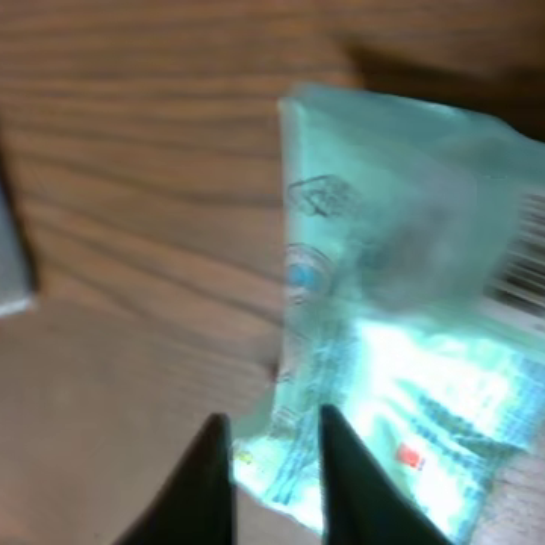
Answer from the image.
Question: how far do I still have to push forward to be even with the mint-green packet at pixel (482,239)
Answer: 2.1 cm.

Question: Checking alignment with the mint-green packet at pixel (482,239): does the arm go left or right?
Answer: Right.

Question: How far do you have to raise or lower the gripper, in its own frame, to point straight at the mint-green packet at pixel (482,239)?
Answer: Up 3.6 cm.

